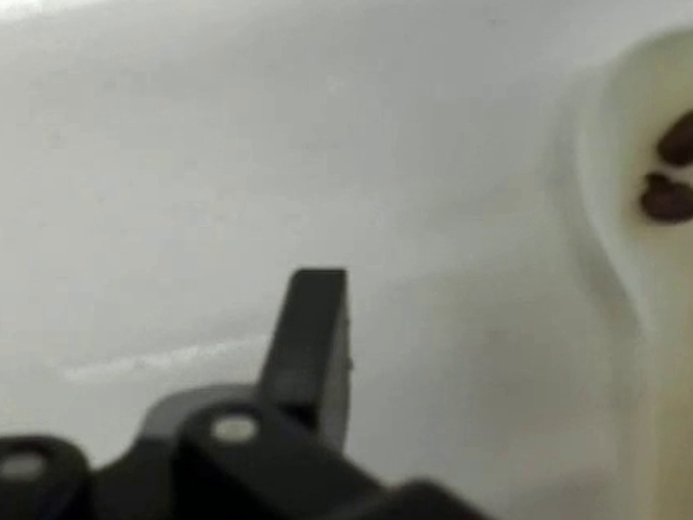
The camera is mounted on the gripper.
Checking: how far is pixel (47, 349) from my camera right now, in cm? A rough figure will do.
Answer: 21
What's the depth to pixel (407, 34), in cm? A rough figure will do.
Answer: 18
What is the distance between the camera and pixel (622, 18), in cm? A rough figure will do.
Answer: 18
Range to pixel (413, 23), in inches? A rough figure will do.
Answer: 7
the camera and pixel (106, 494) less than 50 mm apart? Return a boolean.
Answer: false
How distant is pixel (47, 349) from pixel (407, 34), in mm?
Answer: 83
